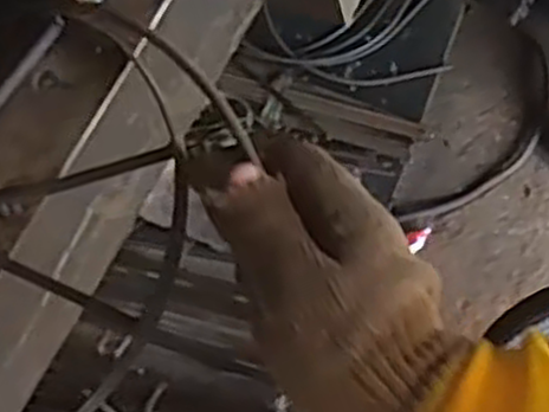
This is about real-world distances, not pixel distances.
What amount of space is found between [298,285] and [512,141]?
1073 millimetres

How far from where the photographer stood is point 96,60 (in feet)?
1.417

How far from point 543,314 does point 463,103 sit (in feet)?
1.666

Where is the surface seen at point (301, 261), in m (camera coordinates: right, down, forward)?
(0.011, 0.020, 0.338)

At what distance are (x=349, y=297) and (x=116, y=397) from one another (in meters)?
0.637

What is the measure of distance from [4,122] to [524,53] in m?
1.030

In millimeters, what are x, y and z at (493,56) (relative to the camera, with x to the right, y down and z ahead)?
(332, -227, 1327)

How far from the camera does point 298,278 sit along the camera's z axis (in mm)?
336

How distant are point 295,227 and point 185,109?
25.8 centimetres

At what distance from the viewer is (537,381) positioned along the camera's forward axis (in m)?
0.322

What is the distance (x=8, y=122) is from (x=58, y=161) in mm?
28

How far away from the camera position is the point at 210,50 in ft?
1.951

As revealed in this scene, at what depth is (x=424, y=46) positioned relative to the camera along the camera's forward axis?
1.008 metres

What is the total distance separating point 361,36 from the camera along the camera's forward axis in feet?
3.346

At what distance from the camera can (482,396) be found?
325 millimetres

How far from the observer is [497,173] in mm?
1340

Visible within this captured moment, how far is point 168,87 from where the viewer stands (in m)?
0.573

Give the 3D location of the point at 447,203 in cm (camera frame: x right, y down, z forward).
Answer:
(26.4, -0.4, 134.8)
